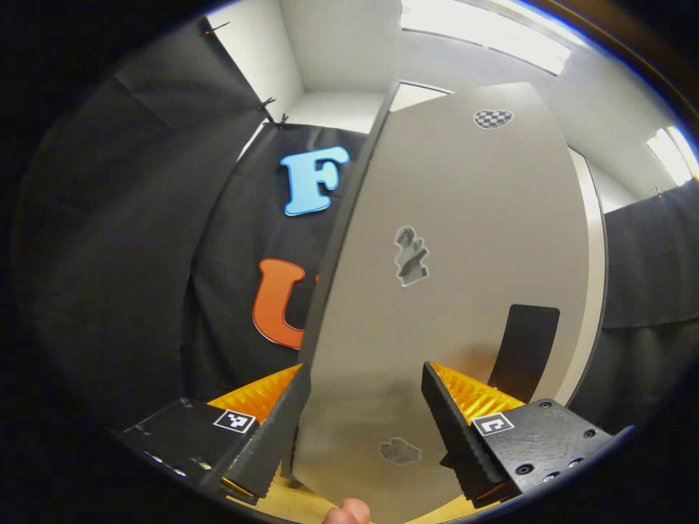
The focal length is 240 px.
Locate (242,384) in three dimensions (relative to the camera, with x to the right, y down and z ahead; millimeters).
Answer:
(-367, 451, 612)

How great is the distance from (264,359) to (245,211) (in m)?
0.544

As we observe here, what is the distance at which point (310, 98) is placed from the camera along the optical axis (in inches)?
49.93

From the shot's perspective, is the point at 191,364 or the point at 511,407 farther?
the point at 191,364

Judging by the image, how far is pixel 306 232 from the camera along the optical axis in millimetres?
742

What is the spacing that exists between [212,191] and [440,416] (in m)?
0.793

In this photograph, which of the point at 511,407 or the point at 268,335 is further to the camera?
the point at 268,335

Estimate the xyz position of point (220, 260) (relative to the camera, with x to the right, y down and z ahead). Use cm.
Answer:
(-41.6, -0.5, 66.6)

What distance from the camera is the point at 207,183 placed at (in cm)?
58.3

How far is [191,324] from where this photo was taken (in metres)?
0.615

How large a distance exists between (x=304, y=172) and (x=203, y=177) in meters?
0.356

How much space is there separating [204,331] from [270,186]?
0.593m

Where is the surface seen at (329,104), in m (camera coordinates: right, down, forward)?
(-0.179, -1.238, 1.267)

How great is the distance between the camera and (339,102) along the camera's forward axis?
4.190ft

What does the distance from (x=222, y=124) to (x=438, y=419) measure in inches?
34.94

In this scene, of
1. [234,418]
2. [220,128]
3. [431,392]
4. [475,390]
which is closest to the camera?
[234,418]

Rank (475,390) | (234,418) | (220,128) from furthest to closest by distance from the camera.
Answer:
(220,128), (475,390), (234,418)

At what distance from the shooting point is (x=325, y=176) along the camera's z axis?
769mm

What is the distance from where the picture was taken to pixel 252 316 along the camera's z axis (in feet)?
2.176

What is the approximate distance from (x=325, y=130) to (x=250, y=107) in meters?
0.340

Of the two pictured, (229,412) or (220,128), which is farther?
(220,128)

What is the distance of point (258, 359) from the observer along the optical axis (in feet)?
2.096

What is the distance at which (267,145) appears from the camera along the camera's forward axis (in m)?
0.766
